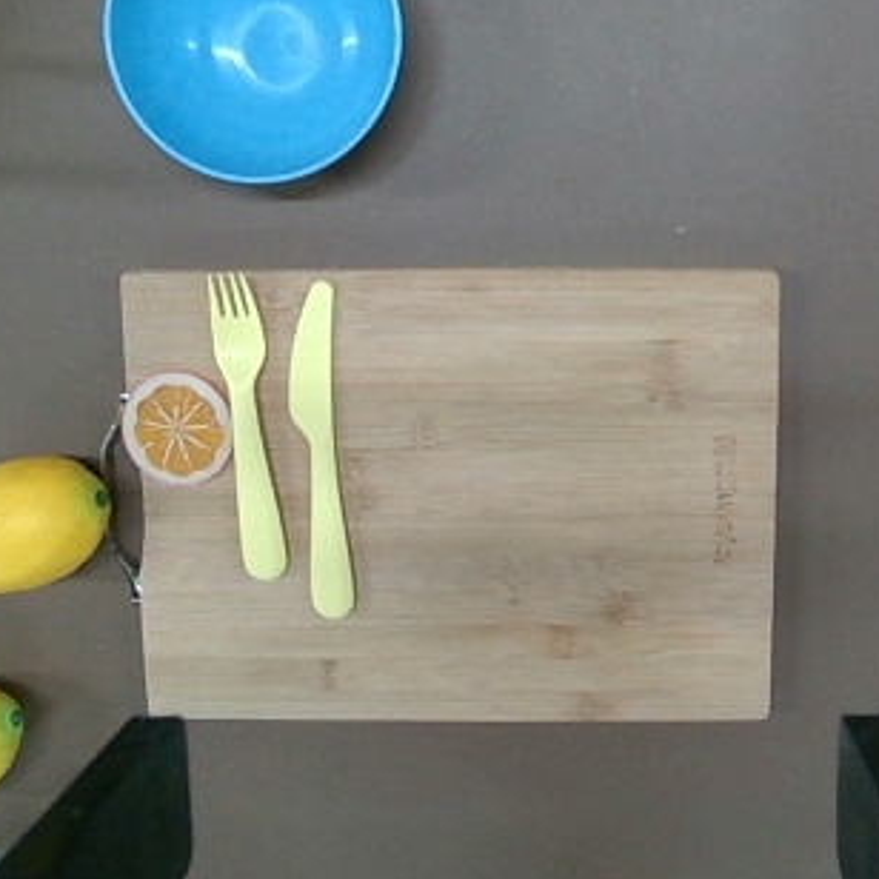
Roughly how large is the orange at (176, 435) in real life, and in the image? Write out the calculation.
Physical span ≈ 5.7 cm
Opposite edges: (176, 372), (176, 483)
Span in the image = 483 - 372 = 111 px
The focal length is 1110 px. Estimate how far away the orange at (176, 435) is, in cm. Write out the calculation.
Distance = focal length · physical span / span in the image = 1110 · 5.7 / 111 = 57.0 cm
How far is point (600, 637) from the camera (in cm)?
57.2
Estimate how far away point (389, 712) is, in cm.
58.0
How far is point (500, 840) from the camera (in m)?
0.602
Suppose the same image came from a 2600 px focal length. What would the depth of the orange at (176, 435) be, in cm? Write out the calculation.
Distance = focal length · physical span / span in the image = 2600 · 5.7 / 111 = 133.5 cm
